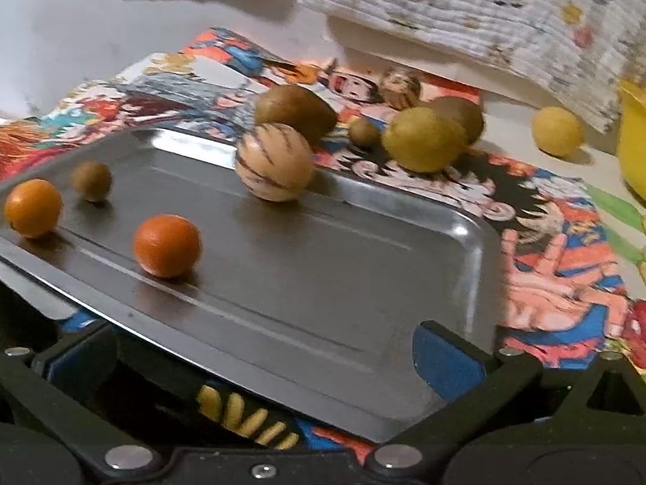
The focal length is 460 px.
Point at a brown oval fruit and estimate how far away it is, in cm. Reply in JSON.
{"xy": [90, 177], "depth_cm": 28.0}
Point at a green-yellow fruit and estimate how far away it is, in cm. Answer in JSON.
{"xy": [424, 141], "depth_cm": 34.0}
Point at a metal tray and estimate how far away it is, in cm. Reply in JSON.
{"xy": [305, 302], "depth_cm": 22.8}
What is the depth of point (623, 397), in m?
0.06
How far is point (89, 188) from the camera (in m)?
0.28
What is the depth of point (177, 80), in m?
0.50
